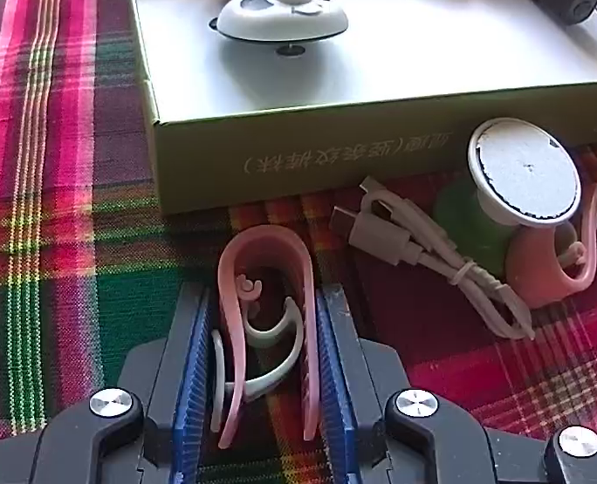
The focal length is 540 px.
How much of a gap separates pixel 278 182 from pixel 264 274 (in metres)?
0.024

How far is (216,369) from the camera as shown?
11.7cm

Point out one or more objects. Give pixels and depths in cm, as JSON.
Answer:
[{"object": "pink clip", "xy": [265, 322], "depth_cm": 13.1}]

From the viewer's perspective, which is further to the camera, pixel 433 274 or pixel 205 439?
pixel 433 274

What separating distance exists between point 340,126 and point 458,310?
6.0 centimetres

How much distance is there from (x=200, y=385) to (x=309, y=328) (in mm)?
32

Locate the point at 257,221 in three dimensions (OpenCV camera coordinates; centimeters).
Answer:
(-1.1, -0.5, 14.5)

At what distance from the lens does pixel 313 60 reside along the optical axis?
0.587 ft

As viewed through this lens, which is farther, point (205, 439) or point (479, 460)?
point (205, 439)

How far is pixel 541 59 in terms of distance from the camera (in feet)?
0.673

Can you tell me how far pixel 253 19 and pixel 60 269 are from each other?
0.308 feet

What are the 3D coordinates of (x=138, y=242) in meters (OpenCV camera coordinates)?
(-0.042, 0.001, 0.137)

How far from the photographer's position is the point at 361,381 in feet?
0.294

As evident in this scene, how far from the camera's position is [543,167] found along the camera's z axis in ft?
0.429

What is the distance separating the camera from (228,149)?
12.1cm

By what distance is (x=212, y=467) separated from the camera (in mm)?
114

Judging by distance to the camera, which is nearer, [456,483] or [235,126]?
[456,483]

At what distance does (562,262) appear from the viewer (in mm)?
139
